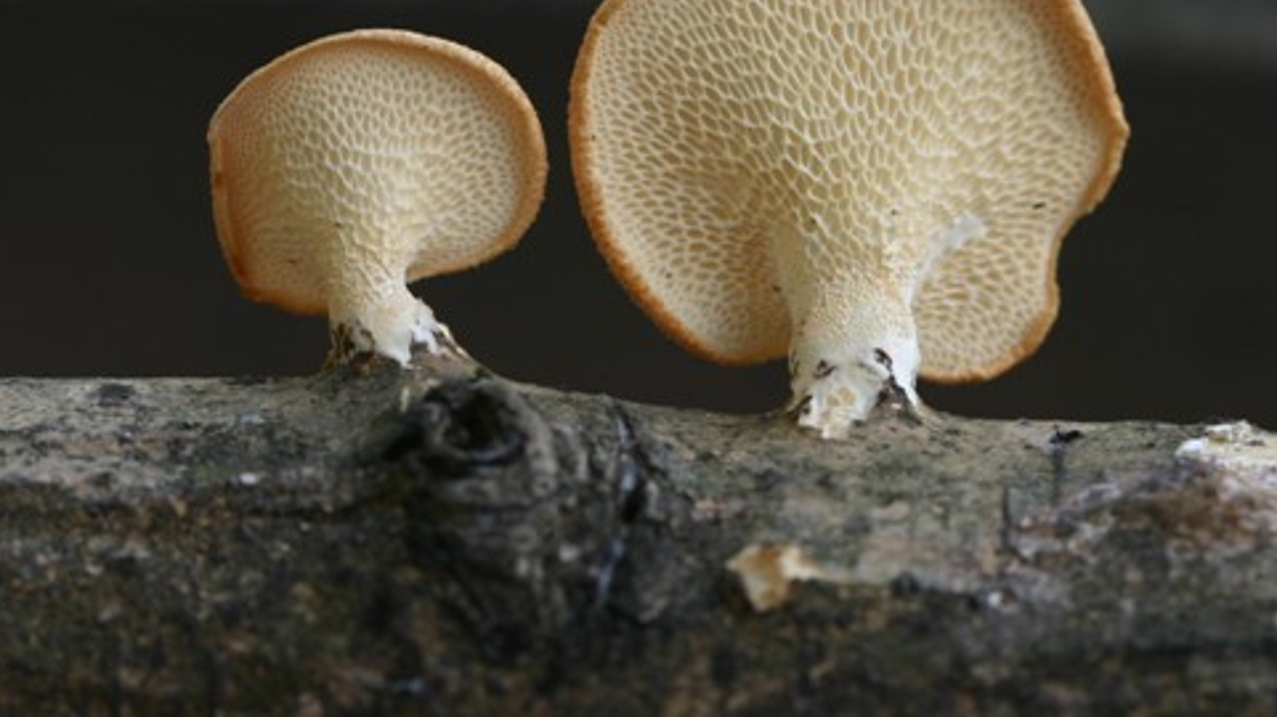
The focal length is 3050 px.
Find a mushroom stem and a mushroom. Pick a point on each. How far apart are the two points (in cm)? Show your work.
Mushroom stem: at (853, 357), depth ≈ 21.1 cm
Mushroom: at (845, 142), depth ≈ 21.8 cm
Offset across the image ≈ 1.5 cm
Depth offset = 21.8 - 21.1 = 0.7 cm
Total distance = √(offset across the image² + depth offset²) = √(1.5² + 0.7²) = 1.7 cm
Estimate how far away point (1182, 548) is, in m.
0.19
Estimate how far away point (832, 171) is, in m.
0.22
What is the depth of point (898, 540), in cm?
19.0
